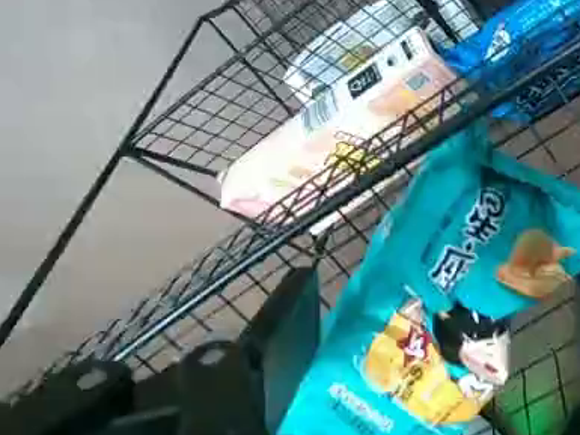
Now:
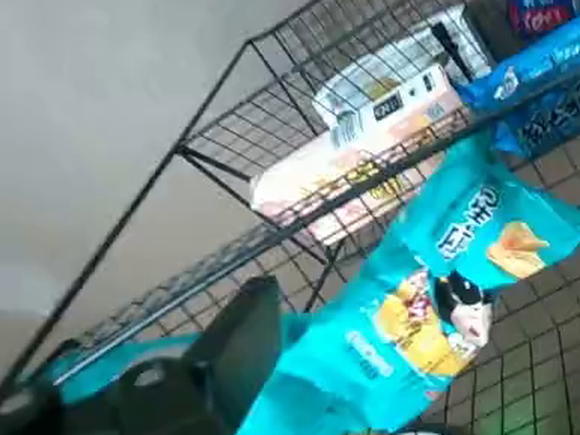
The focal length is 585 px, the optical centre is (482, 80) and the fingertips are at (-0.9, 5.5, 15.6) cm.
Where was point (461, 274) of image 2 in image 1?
[466, 304]
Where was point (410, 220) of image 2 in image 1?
[391, 242]
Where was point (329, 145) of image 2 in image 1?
[301, 129]
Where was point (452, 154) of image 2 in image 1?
[443, 151]
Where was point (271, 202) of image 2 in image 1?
[244, 198]
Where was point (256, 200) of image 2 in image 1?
[225, 198]
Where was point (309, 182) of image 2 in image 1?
[283, 173]
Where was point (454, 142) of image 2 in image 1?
[445, 136]
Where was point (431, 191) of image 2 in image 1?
[416, 201]
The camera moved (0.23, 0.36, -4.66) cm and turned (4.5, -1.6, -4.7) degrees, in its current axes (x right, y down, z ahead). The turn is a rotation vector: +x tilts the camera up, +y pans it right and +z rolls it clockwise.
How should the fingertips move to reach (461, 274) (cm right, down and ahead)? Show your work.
In image 1: (466, 304)
Lens distortion: small
With the camera's turn undone = (466, 304) rotated by (-4.5, 1.6, 4.7) degrees = (461, 357)
Disparity in y = 357 - 274 = 83 px
Pixels from centre = 357 - 80 = 277 px
Depth = (focal length · move down - pixels from centre · move ahead) / disparity = (585 · 0.36 - 277 · (-4.66)) / 83 = (210.6 - (-1290.82)) / 83 = 1501.42 / 83 = 18.1 cm
Right of the camera = (x - centre x) · depth / focal length = (461 - 482) · 18.1 / 585 = -0.6 cm
Down from the camera = (y - centre y) · depth / focal length = (274 - 80) · 18.1 / 585 = 6.0 cm
Offset = (right, down, depth) - fingertips = (-0.6, 6.0, 18.1) - (-0.9, 5.5, 15.6) = (0.3, 0.5, 2.5) cm
Between the fingers? no
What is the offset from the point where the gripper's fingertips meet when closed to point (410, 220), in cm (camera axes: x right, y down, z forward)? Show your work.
In image 1: (391, 242)
Lens distortion: small
With the camera's turn undone = (391, 242) rotated by (-4.5, 1.6, 4.7) degrees = (390, 284)
Disparity in y = 284 - 220 = 64 px
Pixels from centre = 284 - 80 = 204 px
Depth = (focal length · move down - pixels from centre · move ahead) / disparity = (585 · 0.36 - 204 · (-4.66)) / 64 = (210.6 - (-950.64)) / 64 = 1161.24 / 64 = 18.1 cm
Right of the camera = (x - centre x) · depth / focal length = (410 - 482) · 18.1 / 585 = -2.2 cm
Down from the camera = (y - centre y) · depth / focal length = (220 - 80) · 18.1 / 585 = 4.3 cm
Offset = (right, down, depth) - fingertips = (-2.2, 4.3, 18.1) - (-0.9, 5.5, 15.6) = (-1.3, -1.2, 2.5) cm
Between the fingers? no
